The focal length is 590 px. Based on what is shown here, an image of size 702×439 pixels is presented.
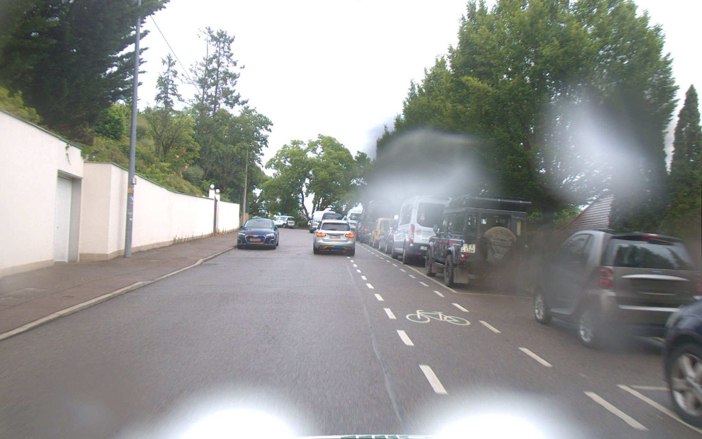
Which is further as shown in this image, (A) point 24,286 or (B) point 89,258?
(B) point 89,258

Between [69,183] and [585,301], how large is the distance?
51.0ft

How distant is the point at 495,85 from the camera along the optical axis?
52.4 feet

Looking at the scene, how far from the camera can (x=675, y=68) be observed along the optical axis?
15900 millimetres

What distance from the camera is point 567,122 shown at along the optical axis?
14.3 m

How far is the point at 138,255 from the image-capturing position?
65.6ft

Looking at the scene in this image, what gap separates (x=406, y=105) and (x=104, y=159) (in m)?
12.1

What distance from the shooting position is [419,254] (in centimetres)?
2087

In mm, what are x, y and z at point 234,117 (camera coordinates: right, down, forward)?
(-11330, -8713, 54641)

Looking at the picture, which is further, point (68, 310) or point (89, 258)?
point (89, 258)

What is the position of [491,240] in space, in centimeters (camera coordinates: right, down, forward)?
(314, 55, 1376)

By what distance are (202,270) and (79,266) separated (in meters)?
3.19

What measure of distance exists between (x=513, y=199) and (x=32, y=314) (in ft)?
33.2

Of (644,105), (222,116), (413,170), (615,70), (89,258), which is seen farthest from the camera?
(222,116)

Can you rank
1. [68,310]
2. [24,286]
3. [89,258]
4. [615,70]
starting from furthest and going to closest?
[89,258], [615,70], [24,286], [68,310]

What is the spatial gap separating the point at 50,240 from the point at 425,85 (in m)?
15.8

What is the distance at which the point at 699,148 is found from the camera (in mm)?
15915

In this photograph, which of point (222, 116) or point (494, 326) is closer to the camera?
point (494, 326)

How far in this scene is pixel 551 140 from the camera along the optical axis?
17.0 meters

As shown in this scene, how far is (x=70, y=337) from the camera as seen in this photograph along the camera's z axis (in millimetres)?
7434

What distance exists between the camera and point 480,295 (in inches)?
520

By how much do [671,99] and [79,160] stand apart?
16970 mm

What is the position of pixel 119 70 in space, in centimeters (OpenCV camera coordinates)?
(-821, -477, 2039)
